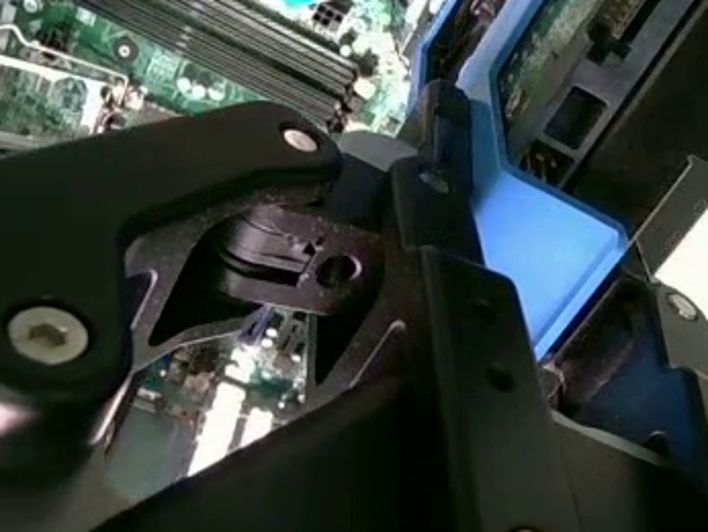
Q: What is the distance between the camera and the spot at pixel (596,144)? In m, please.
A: 0.138 metres
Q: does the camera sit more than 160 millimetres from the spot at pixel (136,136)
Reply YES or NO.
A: NO
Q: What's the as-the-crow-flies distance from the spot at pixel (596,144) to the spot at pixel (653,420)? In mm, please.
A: 55 millimetres
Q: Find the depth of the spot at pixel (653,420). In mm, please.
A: 102 millimetres
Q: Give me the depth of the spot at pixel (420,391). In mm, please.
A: 83 millimetres
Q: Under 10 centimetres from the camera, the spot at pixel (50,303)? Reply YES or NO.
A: YES
